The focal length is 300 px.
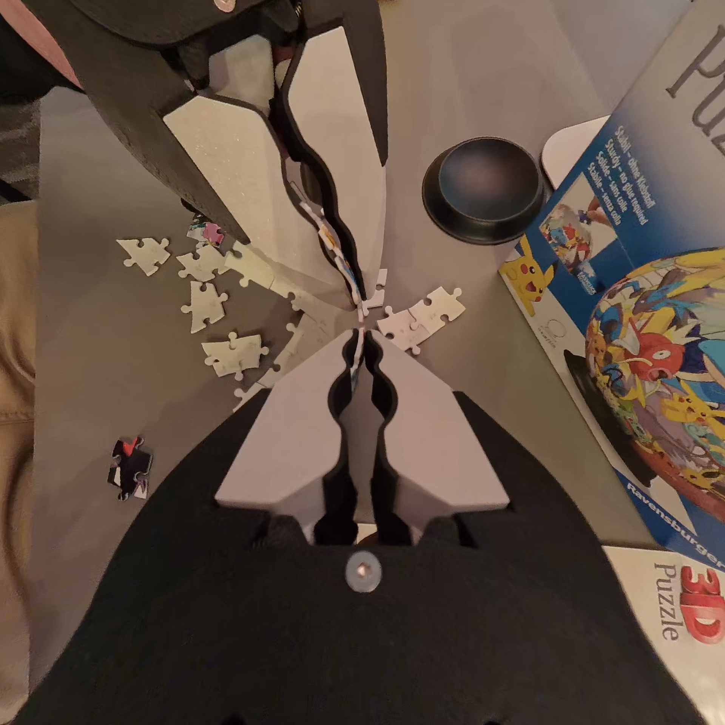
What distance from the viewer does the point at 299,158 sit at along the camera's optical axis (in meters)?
0.118

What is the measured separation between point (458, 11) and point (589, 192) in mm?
283

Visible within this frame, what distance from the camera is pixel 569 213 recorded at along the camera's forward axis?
0.468 ft

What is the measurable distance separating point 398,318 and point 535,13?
0.309 m

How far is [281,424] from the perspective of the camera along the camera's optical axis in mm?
82

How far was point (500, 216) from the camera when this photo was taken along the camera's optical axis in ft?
0.700

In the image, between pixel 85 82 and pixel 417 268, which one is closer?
pixel 85 82

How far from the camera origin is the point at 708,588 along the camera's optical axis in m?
0.168

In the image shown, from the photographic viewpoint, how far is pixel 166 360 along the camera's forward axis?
0.216 m

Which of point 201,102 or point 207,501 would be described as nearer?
point 207,501

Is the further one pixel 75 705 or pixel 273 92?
pixel 273 92

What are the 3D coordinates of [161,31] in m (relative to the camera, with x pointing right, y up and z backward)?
(-0.053, 0.088, -0.081)

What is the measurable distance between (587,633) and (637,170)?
0.465 ft

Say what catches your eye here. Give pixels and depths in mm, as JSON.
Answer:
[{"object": "black stand", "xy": [484, 188], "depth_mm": 219}]

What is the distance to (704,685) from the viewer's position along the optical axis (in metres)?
0.159

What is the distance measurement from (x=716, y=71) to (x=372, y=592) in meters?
0.151

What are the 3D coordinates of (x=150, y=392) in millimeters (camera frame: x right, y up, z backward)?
(-147, -21, -212)

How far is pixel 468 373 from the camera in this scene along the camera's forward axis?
204mm
